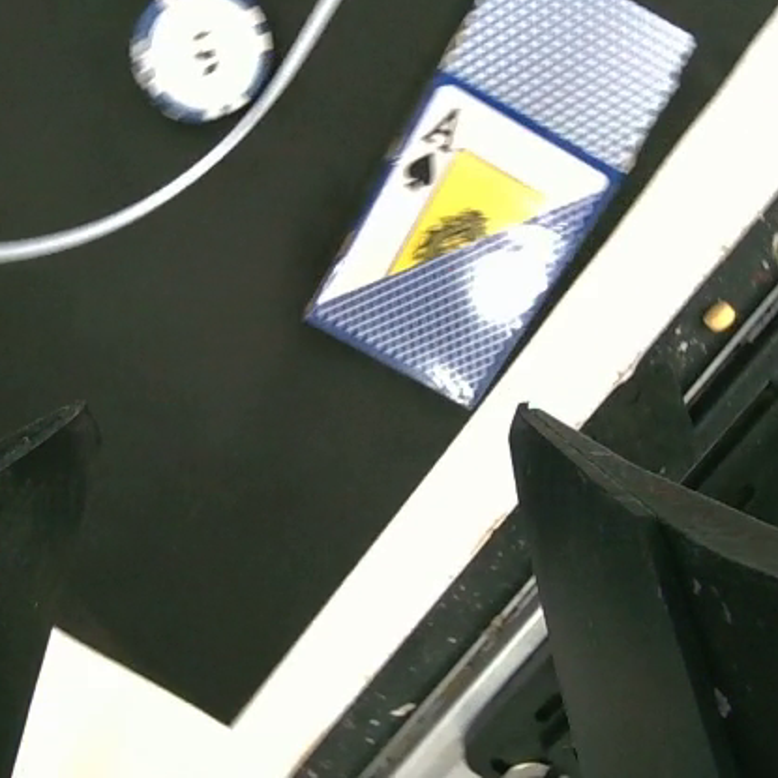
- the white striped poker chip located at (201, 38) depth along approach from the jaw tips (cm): 13.7
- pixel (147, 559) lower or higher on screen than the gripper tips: lower
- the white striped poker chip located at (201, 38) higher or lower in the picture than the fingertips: higher
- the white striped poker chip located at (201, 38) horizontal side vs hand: left
